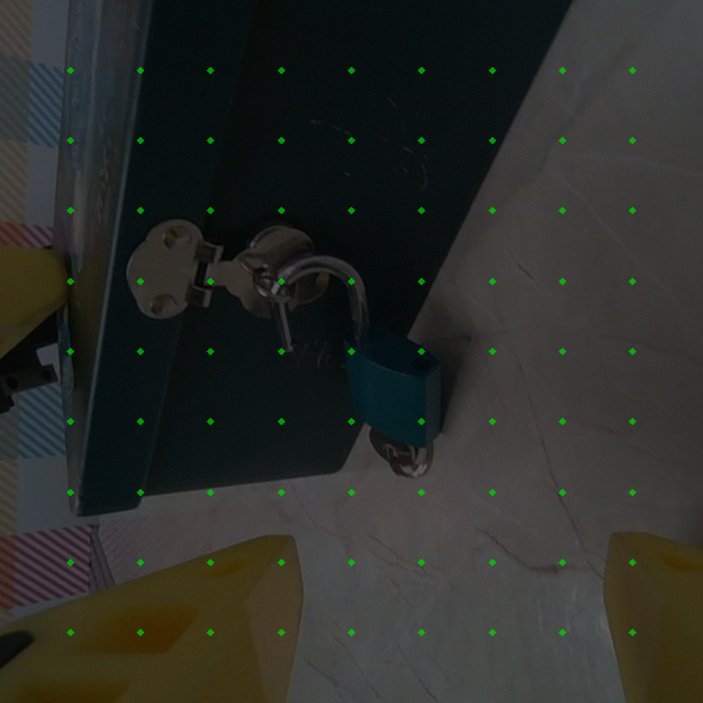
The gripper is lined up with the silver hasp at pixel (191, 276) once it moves 5 cm to the left and 3 cm up.
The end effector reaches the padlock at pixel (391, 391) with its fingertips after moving 1 cm to the left, 0 cm up and 5 cm forward.
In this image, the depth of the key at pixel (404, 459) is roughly 16 cm.
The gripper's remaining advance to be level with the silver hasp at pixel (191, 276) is 4 cm.
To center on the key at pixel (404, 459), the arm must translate left.
